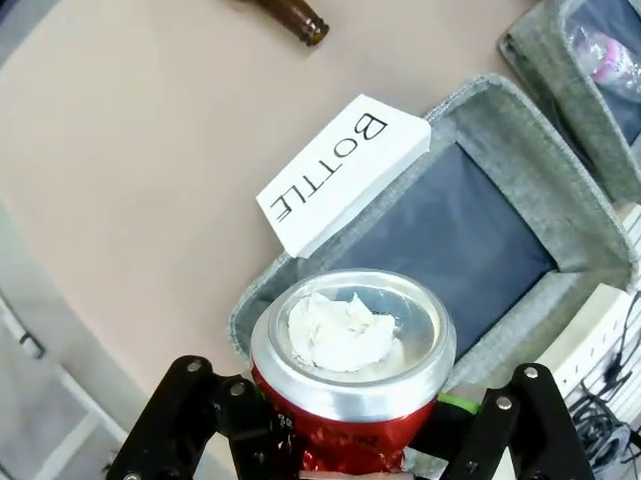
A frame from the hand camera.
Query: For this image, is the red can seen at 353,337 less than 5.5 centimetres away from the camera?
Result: Nope
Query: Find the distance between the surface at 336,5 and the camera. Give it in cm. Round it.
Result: Close to 33 centimetres.
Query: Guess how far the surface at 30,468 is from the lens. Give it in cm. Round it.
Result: 137 centimetres from the camera.
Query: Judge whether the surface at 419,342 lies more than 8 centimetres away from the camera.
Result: Yep
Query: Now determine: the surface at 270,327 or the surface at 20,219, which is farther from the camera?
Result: The surface at 20,219 is farther.
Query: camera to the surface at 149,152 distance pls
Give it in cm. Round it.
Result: Close to 34 centimetres.
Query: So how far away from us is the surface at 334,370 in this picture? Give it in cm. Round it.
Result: About 9 centimetres.
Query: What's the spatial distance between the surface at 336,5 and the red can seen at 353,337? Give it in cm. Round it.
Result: Somewhere around 34 centimetres.
